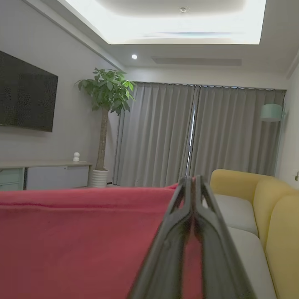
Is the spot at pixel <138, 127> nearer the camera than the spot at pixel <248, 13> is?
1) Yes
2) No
2
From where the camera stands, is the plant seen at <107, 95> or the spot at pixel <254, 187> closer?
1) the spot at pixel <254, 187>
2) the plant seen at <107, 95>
1
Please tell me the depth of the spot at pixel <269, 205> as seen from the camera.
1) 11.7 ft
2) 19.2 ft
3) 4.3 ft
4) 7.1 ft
3
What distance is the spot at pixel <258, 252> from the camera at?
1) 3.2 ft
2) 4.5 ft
1
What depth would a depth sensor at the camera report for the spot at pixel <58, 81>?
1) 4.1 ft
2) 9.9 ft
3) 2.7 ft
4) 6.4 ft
2
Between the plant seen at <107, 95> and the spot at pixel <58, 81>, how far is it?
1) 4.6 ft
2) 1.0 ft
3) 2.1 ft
3
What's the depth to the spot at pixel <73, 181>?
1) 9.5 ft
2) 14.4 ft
1
